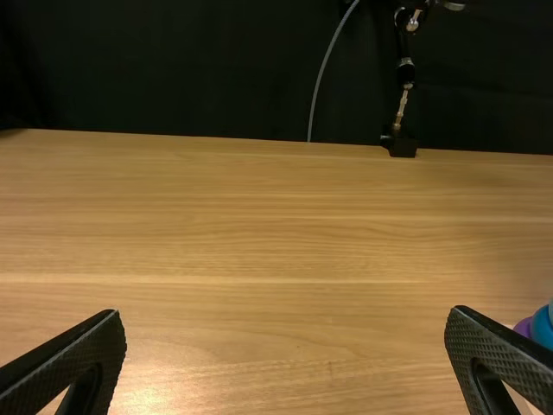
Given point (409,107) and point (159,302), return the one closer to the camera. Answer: Point (159,302).
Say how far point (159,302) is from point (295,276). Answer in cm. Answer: About 12.3 cm.
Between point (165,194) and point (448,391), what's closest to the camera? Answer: Point (448,391).
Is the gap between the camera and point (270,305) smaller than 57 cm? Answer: Yes.
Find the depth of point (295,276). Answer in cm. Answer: About 32.1 cm.
